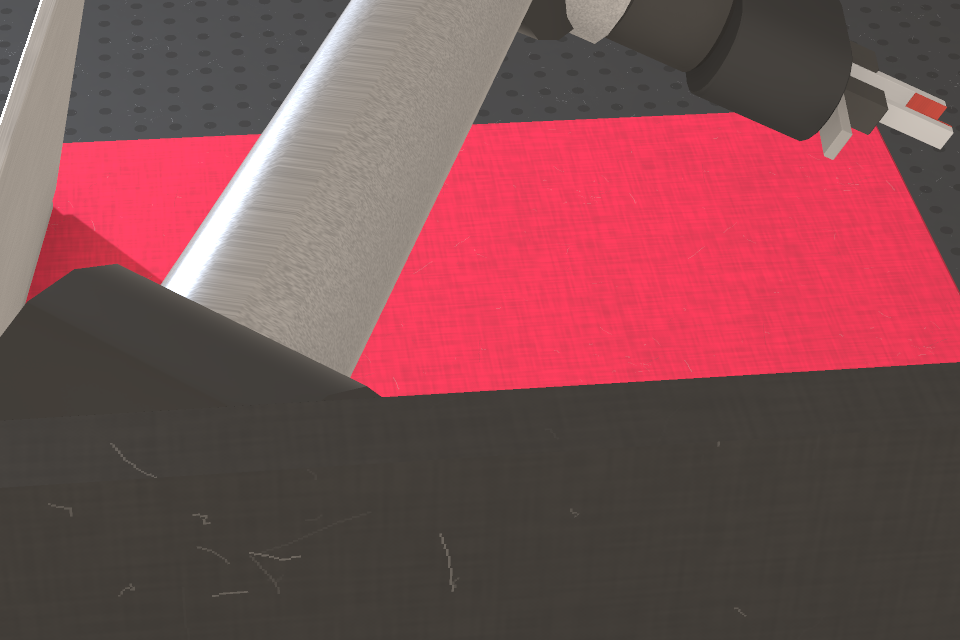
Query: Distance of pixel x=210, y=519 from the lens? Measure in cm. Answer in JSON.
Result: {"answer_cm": 44.7}
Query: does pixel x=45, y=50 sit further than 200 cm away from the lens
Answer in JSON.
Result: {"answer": false}
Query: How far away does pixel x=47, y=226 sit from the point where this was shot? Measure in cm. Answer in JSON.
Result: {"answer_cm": 130.1}
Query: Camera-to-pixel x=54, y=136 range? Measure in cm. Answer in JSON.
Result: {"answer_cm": 122.1}
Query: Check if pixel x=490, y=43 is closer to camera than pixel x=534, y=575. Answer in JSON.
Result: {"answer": false}
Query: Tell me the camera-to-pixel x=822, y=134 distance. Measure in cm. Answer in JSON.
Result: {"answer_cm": 110.6}
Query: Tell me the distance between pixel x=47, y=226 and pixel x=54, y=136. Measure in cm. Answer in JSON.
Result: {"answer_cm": 9.4}
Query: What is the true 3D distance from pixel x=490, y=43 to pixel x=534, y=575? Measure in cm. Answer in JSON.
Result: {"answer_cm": 49.4}
